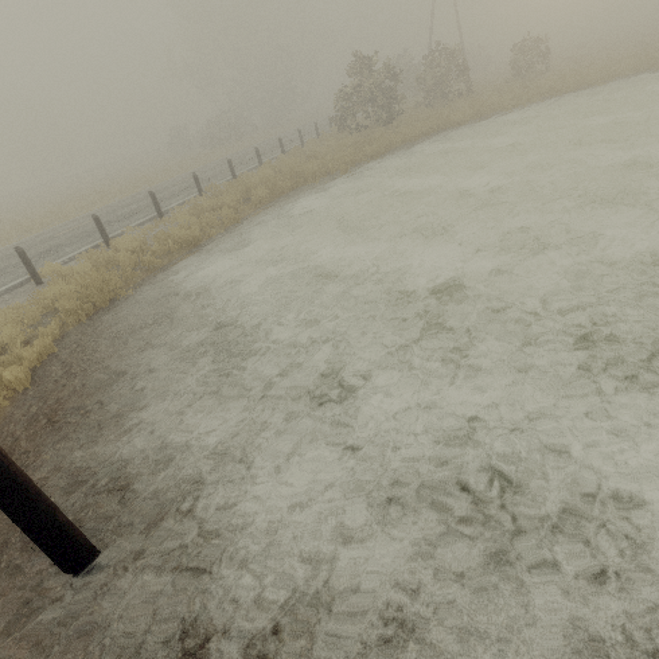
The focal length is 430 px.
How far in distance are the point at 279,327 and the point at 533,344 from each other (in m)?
3.53

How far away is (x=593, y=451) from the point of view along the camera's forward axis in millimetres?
3630

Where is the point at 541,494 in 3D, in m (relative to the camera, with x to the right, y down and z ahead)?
(1.63, 1.28, 3.38)

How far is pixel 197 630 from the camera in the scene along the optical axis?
2.94m

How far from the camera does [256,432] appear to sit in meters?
4.63

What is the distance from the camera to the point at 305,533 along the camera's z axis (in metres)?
3.46

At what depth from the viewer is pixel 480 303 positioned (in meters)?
6.08

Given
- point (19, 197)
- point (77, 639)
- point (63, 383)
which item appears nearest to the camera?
point (77, 639)

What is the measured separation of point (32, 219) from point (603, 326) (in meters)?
27.9

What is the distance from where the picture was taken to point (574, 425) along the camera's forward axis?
3902 millimetres

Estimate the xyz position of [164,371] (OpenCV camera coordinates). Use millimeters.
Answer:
(-2393, 614, 6147)

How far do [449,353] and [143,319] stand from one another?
5.76m

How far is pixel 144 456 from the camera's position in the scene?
462cm

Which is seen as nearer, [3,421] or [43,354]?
[3,421]

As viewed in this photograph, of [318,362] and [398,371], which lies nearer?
[398,371]

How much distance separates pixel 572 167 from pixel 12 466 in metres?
12.4

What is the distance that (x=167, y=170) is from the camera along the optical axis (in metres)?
29.3

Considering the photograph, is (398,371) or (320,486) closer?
(320,486)

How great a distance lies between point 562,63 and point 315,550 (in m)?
35.0

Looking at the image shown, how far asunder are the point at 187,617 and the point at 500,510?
7.99ft

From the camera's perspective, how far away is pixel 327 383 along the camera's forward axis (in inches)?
203

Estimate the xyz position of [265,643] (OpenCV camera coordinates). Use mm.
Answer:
(-423, 2060, 2796)

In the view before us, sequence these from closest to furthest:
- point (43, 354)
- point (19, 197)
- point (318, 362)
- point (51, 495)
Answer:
point (51, 495)
point (318, 362)
point (43, 354)
point (19, 197)
